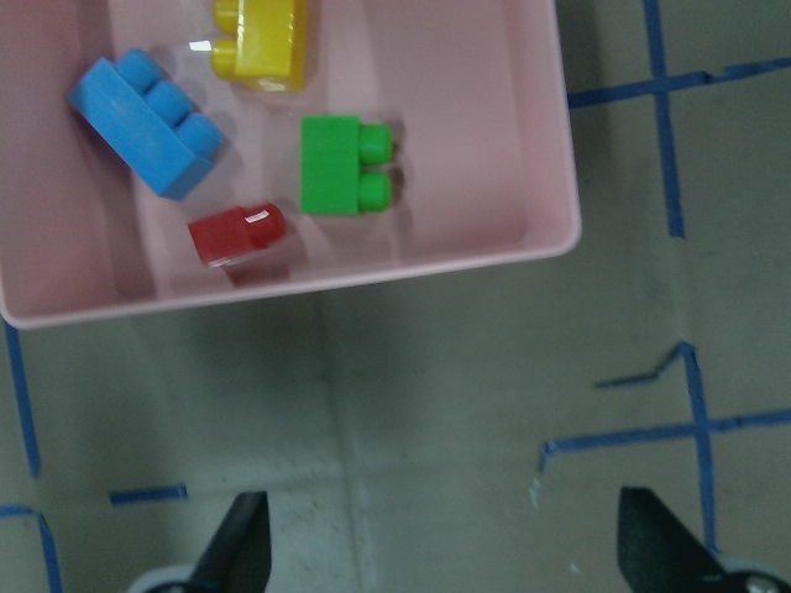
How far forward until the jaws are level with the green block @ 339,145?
22.3 centimetres.
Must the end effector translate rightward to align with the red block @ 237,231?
No.
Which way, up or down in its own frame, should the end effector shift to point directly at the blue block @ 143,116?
Up.
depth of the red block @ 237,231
38.2 centimetres.
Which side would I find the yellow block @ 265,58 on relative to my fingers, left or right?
Left.
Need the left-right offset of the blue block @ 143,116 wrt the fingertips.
Left by 18.0 centimetres.
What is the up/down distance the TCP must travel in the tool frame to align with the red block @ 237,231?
Up by 8.1 centimetres.
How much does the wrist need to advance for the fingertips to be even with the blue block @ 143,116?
23.1 centimetres.
